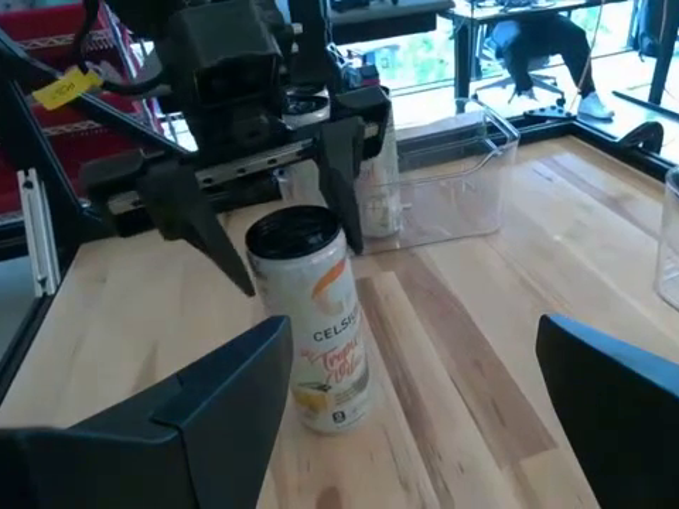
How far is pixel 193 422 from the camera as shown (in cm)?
6.2

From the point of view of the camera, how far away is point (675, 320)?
356 mm

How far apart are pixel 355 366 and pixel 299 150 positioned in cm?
14.2

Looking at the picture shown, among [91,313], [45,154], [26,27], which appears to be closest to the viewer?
[91,313]

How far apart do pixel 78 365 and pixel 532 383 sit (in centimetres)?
39.3

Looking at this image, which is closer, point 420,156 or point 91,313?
point 91,313

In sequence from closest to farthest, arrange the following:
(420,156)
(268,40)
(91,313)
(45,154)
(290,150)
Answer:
(268,40)
(290,150)
(91,313)
(45,154)
(420,156)

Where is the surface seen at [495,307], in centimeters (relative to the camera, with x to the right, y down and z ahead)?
(14.2, 4.8, 40.4)

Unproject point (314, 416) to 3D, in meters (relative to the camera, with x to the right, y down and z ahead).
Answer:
(-0.016, 0.110, 0.314)

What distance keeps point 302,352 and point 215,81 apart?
0.157 meters

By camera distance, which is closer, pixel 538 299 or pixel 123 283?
pixel 538 299

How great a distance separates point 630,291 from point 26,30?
2.422m

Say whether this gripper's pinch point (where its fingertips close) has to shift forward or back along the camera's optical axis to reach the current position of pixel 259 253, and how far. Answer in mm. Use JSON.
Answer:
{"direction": "forward", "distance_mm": 142}

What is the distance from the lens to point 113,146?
235.7 cm

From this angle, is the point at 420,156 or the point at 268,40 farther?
the point at 420,156

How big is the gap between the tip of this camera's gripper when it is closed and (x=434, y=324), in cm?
30.3

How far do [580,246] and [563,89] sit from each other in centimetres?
332.6

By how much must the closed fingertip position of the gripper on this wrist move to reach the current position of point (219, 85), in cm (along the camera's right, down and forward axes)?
(-8.1, -10.7, 13.7)

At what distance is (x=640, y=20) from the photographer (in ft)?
11.131

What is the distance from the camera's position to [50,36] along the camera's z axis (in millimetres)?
2006

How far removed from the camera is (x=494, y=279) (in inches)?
17.27

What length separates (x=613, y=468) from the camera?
0.075 meters

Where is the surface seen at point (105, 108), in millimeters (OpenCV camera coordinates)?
(-273, -172, 561)

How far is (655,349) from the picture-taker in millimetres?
336

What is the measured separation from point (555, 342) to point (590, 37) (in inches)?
143.10

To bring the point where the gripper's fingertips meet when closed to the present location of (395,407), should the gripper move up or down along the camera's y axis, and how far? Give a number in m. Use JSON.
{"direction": "down", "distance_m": 0.095}

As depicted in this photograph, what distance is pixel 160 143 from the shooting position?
0.593 m
